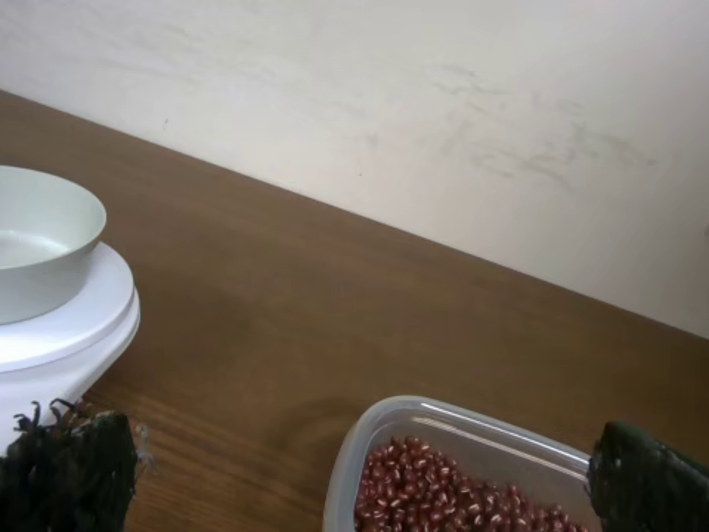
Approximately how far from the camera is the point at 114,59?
23.98 inches

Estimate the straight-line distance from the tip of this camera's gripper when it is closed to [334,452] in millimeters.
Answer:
226

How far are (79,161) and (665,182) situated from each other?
67.4cm

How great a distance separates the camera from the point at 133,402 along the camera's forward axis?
29.5 cm

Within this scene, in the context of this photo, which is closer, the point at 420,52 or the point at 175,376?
the point at 175,376

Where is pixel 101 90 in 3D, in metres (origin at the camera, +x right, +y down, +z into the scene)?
(-0.330, -0.228, 0.630)

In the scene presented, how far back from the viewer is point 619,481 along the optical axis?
3.31 inches

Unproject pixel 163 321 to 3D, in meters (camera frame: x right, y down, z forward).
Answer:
(-0.143, 0.041, 0.362)

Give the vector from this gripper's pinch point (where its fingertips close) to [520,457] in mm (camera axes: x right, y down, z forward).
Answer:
(87, 68, 159)

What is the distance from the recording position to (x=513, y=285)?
1.921 feet

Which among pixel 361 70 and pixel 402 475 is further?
pixel 361 70

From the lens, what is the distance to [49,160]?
1.716ft

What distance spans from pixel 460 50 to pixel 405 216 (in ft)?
0.683

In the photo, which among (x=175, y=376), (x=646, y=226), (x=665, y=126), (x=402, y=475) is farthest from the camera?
(x=646, y=226)

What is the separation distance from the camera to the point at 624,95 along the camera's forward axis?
51.9 cm

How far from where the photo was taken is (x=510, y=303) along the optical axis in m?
0.545

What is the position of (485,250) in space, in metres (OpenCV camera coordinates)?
(0.174, -0.020, 0.630)

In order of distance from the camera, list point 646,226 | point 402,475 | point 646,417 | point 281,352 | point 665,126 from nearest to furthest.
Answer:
point 402,475
point 281,352
point 646,417
point 665,126
point 646,226

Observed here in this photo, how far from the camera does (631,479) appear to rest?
0.080 m

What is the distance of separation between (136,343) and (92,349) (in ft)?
0.158

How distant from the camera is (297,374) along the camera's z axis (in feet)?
1.162

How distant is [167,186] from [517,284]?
0.433 metres

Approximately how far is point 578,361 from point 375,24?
42.5 cm

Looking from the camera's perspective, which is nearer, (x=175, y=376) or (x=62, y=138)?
(x=175, y=376)

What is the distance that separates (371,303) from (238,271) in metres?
0.128

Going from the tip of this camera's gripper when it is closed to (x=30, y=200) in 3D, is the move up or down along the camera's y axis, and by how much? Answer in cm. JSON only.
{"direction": "up", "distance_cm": 7.8}

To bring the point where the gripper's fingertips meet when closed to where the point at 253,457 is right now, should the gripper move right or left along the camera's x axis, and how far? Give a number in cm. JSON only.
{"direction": "left", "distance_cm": 6.2}
